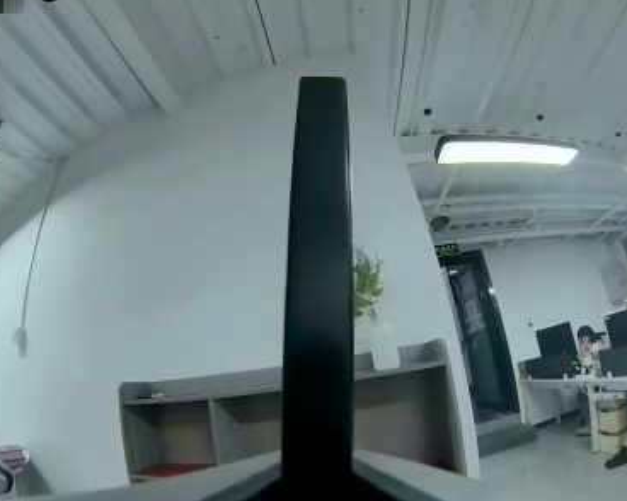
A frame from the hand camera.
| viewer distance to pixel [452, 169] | 212.1 cm |
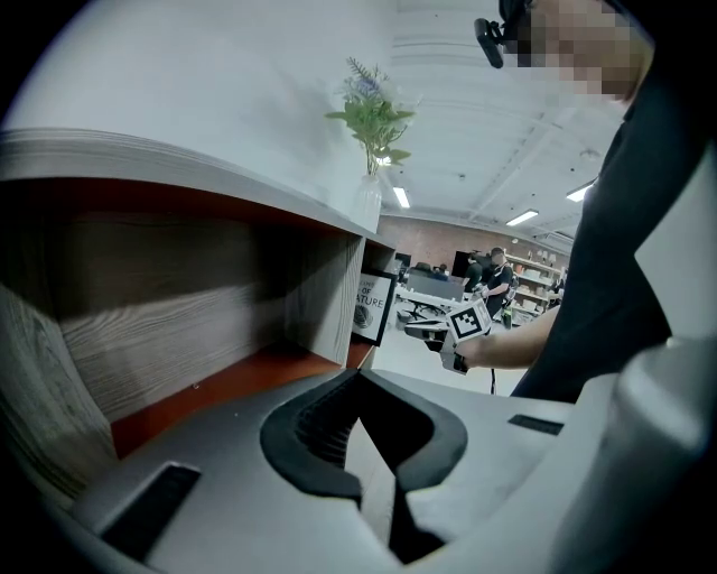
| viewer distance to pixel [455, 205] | 386.1 cm |
